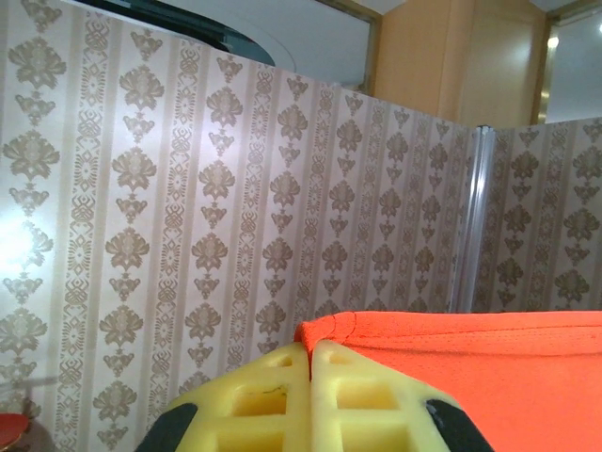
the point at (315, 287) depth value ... 32 inches
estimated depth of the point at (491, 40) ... 81 inches
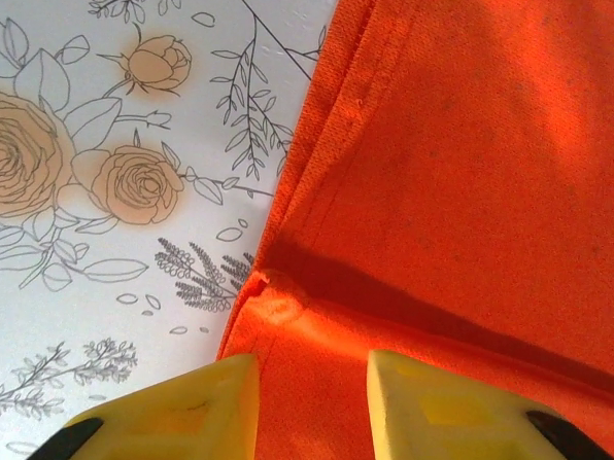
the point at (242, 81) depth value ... 5 inches
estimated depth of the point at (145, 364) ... 6 inches
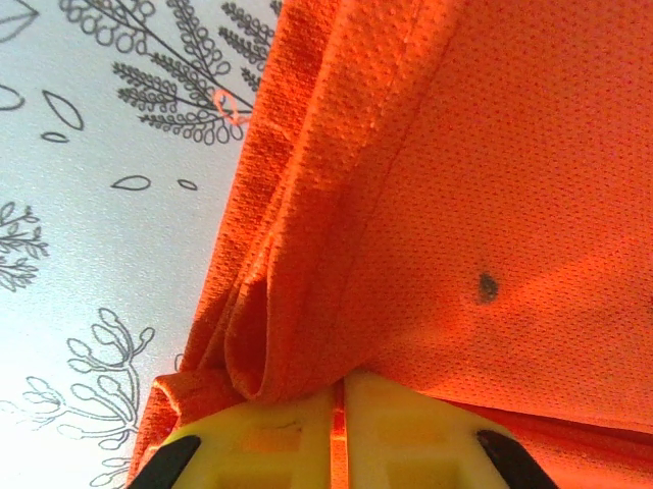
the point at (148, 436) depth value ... 3 inches
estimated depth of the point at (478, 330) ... 3 inches
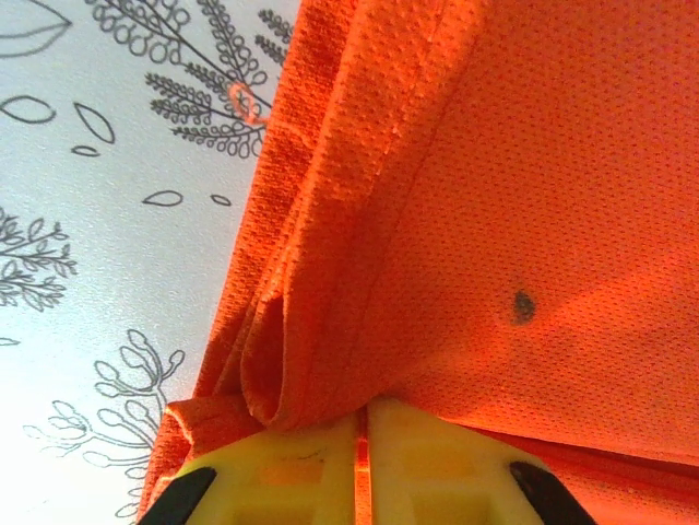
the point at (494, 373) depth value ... 3 inches
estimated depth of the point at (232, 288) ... 3 inches
